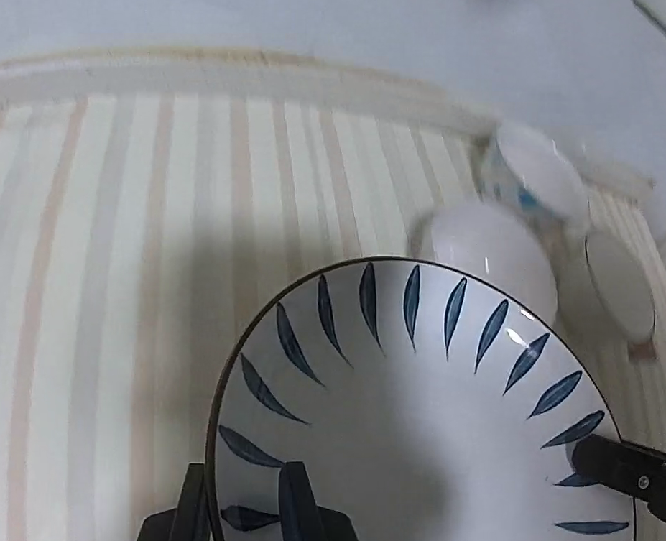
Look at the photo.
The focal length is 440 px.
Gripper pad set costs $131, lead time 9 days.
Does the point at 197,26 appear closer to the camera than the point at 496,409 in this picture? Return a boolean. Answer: False
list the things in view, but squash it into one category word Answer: Tableware
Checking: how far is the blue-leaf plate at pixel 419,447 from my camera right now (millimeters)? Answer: The depth is 170 mm.
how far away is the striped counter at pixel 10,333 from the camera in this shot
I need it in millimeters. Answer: Around 227 mm.
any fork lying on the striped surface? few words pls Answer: No, no fork there.
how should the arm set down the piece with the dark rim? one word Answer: Gently
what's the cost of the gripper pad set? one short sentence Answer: The gripper pad set costs $131.
